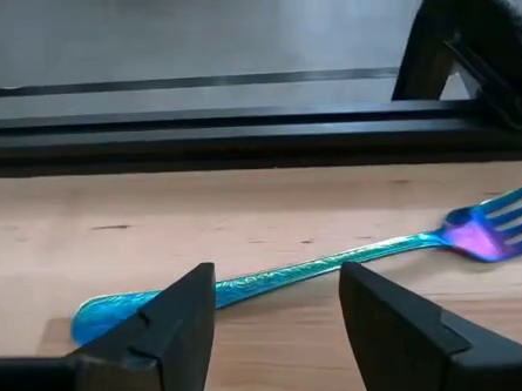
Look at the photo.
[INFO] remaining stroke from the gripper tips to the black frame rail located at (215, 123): 0.10 m
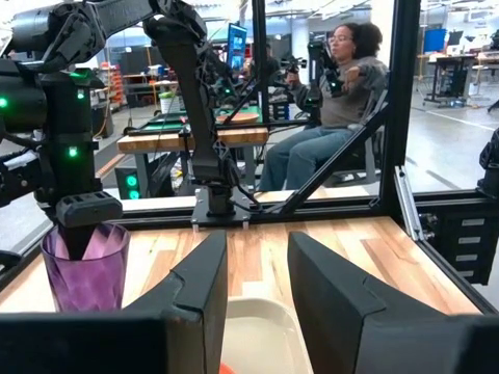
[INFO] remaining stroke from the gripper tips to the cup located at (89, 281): 0.20 m
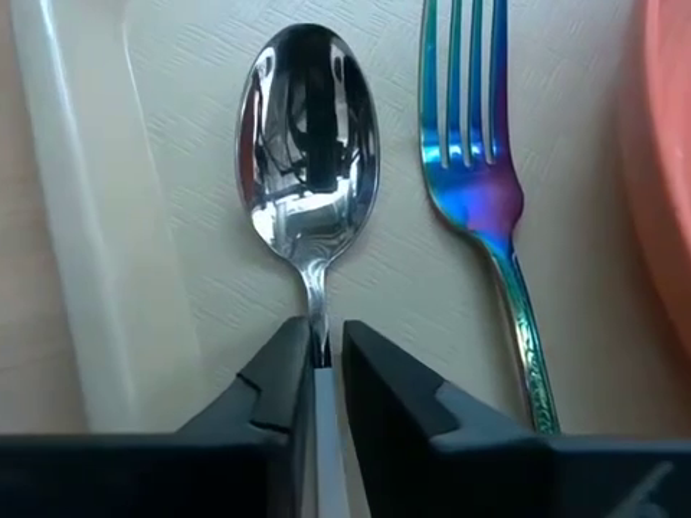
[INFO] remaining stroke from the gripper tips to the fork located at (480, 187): 0.03 m
